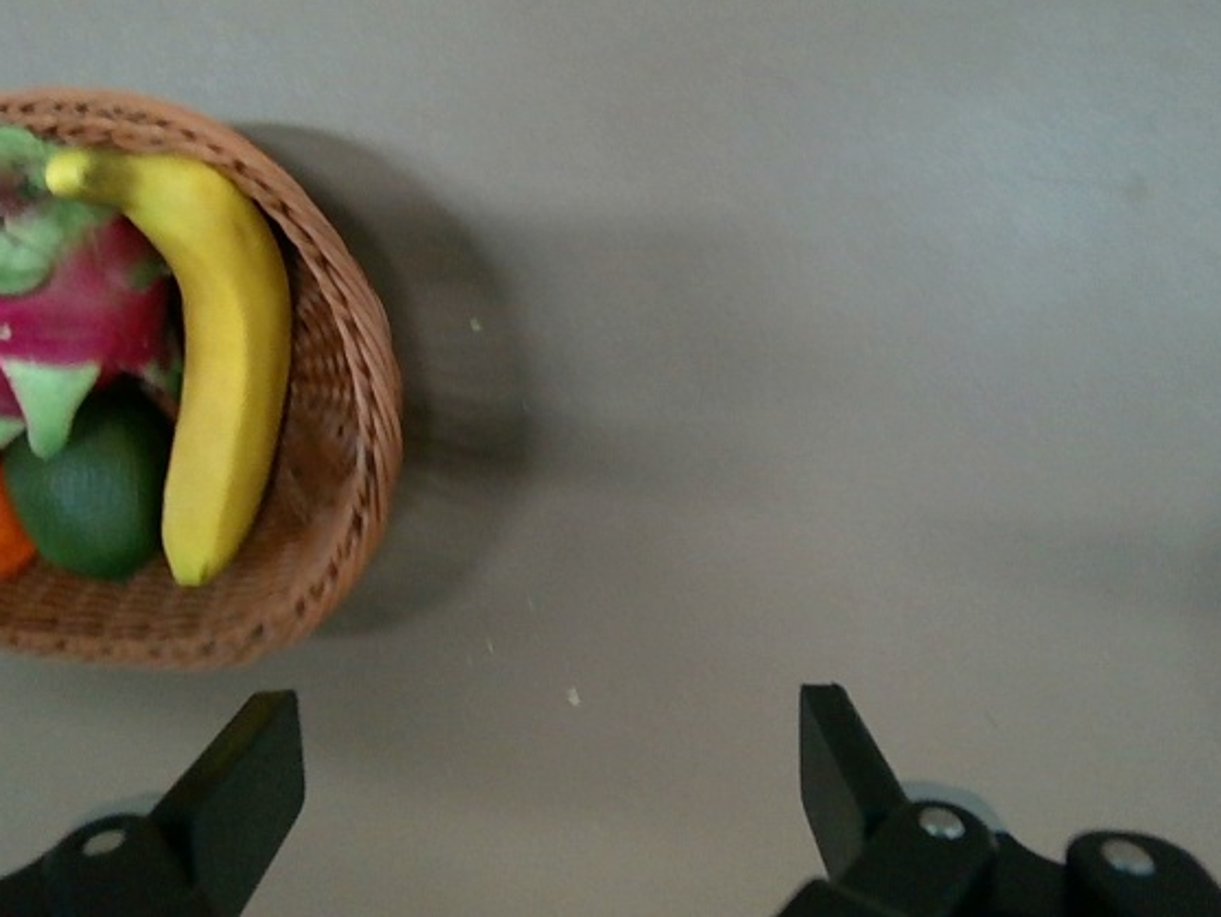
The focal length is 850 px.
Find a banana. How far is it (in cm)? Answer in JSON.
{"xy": [215, 239], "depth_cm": 31.6}
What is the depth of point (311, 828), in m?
0.458
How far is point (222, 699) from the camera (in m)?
0.452
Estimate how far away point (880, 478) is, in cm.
36.0
